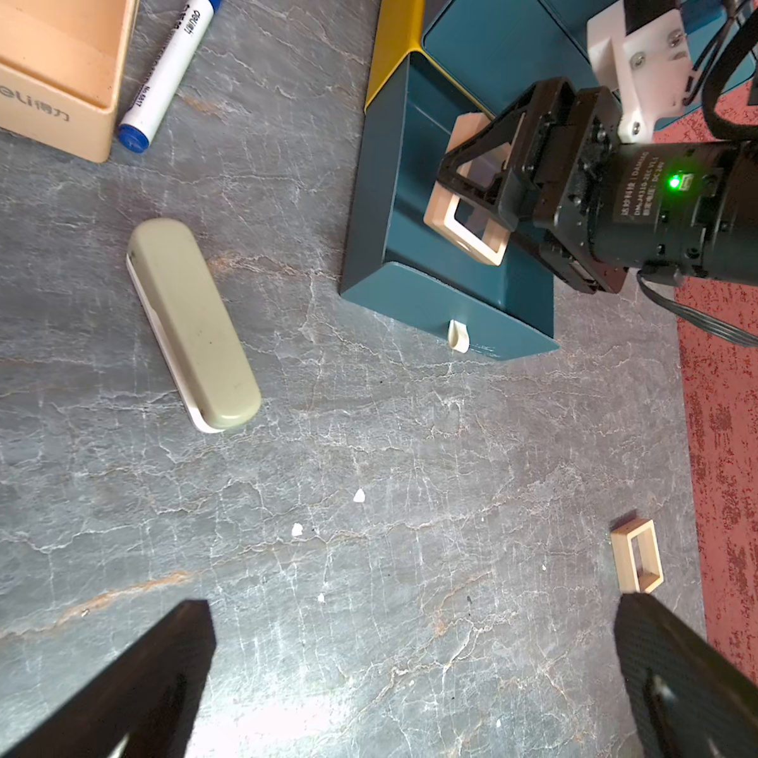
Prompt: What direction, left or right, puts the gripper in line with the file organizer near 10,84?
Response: Left

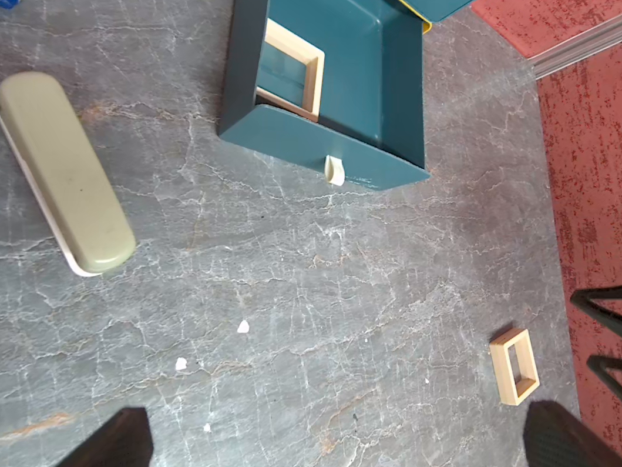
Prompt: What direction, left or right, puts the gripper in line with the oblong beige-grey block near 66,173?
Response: Left

